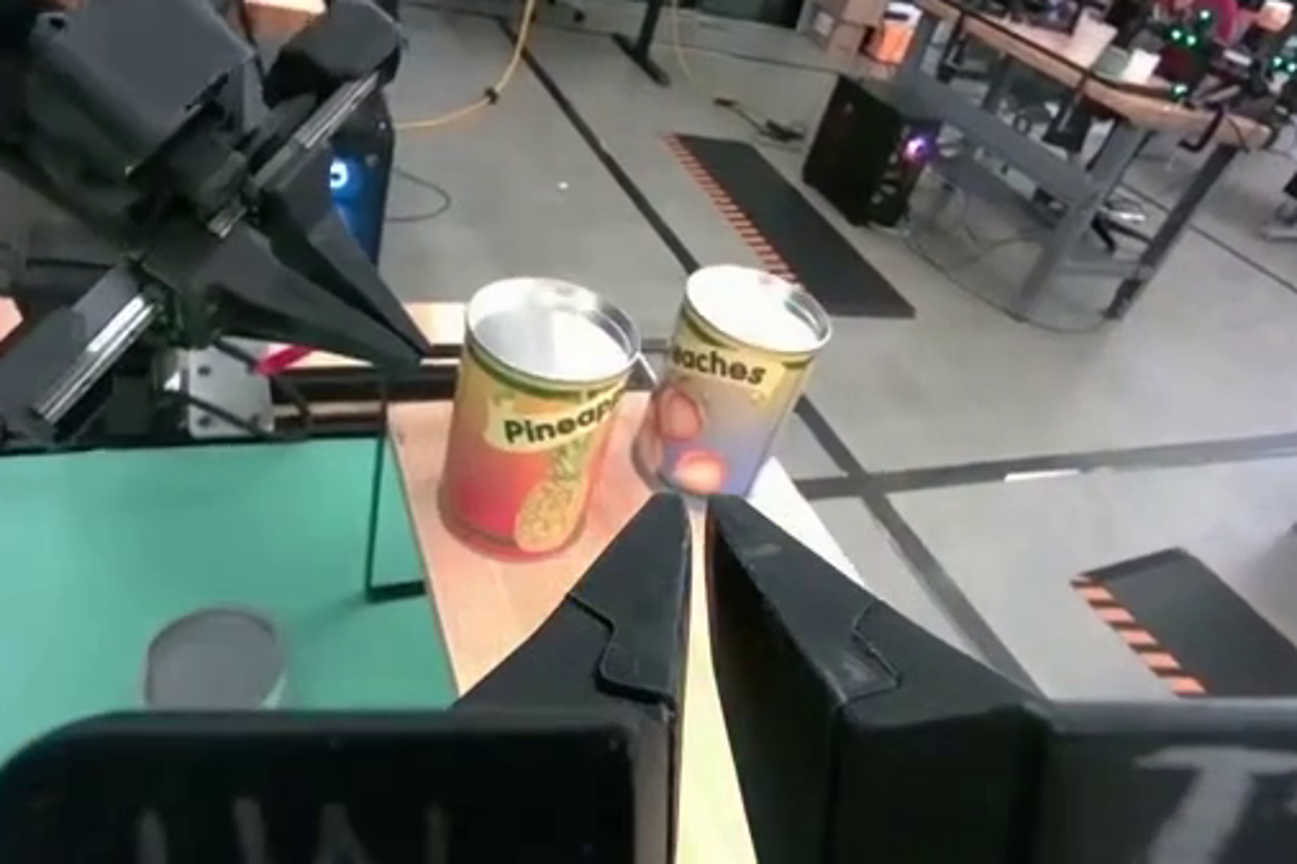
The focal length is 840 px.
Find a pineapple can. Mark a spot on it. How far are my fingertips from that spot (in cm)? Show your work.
Where the fingertips would meet: at (716, 536), depth ≈ 10.9 cm
Pineapple can: at (531, 421), depth ≈ 31.3 cm
Ahead = object depth - fingertip depth = 31.3 - 10.9 = 20.4 cm
Right of the fingertips ≈ -5.0 cm
Down from the fingertips ≈ -0.8 cm
Distance = √(ahead² + right² + down²) = √(20.4² + (-5.0)² + (-0.8)²) = 21.0 cm
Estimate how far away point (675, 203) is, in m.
3.130
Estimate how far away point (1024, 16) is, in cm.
308.7
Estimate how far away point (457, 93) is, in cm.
346.5
